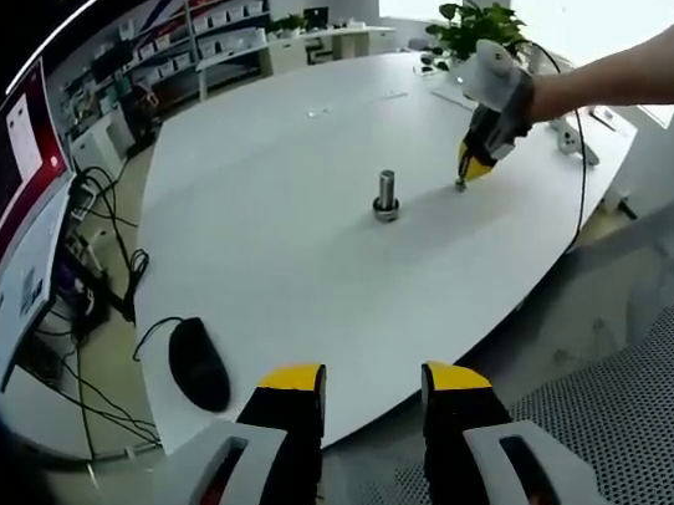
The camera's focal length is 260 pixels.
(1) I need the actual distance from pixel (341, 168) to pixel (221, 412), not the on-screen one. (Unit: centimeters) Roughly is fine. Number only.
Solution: 39
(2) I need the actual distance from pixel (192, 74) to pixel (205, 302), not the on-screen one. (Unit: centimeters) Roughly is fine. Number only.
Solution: 537
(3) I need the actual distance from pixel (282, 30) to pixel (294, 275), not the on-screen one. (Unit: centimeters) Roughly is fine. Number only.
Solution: 354
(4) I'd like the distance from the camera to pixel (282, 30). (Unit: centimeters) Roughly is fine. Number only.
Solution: 238
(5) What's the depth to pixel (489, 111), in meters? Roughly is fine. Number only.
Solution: 0.27
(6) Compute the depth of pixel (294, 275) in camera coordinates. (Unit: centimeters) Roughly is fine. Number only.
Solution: 31
